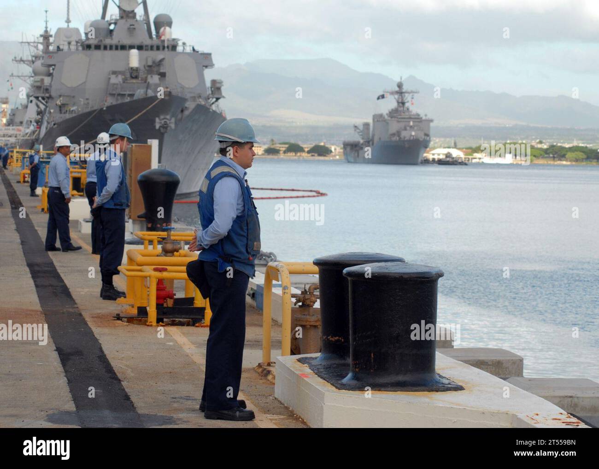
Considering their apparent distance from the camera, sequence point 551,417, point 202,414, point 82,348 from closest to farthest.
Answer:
1. point 551,417
2. point 202,414
3. point 82,348

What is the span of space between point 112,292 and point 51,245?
5482mm

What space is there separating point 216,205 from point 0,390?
218 centimetres

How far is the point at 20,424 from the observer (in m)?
5.66

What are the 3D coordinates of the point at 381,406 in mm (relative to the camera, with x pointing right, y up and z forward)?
(467, -977, 5328)

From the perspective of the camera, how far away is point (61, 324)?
9.39m

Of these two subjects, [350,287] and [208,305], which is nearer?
[350,287]

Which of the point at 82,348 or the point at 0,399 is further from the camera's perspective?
the point at 82,348

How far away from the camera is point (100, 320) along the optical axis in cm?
972

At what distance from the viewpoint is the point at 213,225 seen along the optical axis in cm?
582

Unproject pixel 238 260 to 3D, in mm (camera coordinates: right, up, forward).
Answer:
(-383, -162, 5930)

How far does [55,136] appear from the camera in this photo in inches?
2077

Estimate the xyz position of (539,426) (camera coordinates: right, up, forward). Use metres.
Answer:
(1.26, -1.01, 4.93)

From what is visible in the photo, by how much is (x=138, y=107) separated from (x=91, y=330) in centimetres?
3959

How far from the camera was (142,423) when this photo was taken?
228 inches

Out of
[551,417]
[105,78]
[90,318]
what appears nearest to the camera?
[551,417]

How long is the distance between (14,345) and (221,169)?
3.43m

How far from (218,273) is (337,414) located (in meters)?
1.20

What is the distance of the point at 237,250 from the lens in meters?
5.91

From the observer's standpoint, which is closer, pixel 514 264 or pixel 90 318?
pixel 90 318

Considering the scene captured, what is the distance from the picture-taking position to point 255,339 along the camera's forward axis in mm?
9188

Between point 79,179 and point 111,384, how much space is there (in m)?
20.3

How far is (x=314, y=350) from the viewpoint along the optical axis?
25.3 ft
